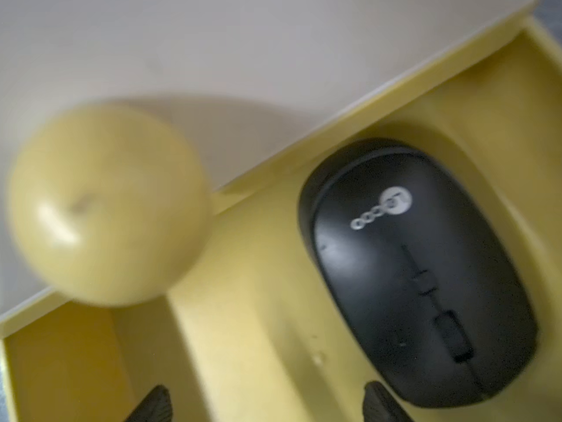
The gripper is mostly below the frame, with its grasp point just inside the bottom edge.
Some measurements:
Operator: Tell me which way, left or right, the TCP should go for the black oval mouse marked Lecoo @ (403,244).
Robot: Right.
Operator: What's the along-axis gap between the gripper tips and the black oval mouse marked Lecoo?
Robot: 2.9 cm.
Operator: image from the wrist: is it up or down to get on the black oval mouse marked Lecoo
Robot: Up.
